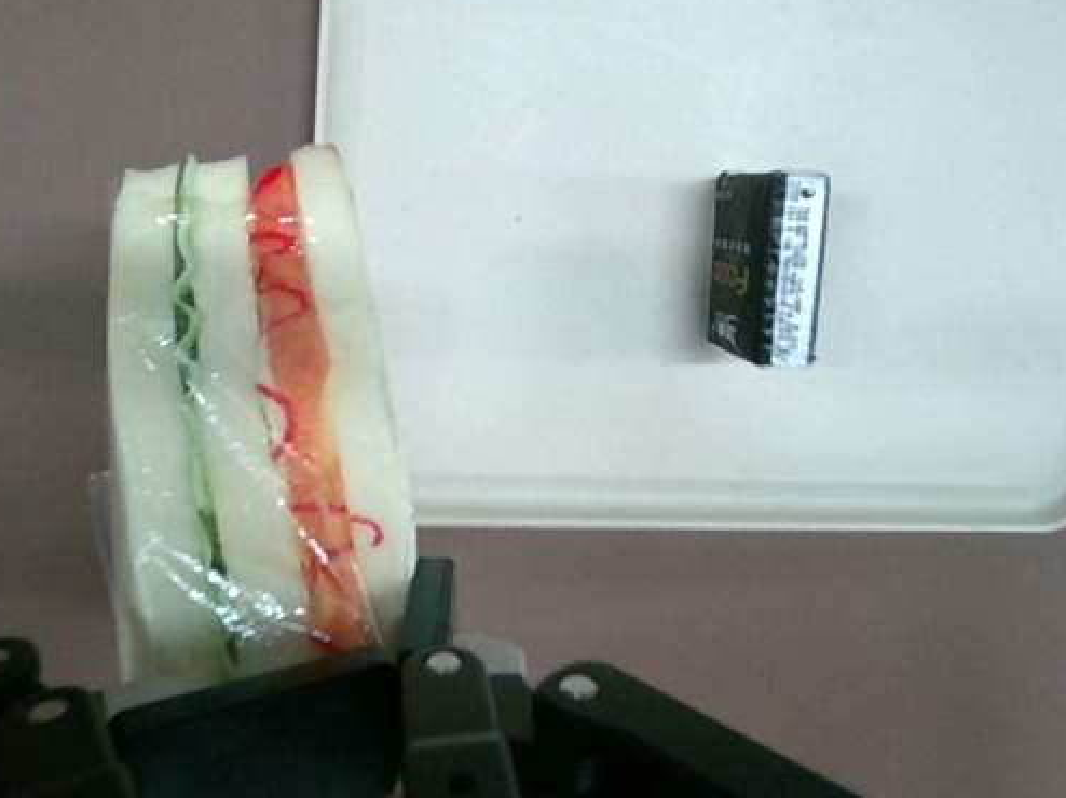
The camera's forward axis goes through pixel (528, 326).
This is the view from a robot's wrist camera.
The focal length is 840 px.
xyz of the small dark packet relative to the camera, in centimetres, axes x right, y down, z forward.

(8.9, -4.0, 30.9)

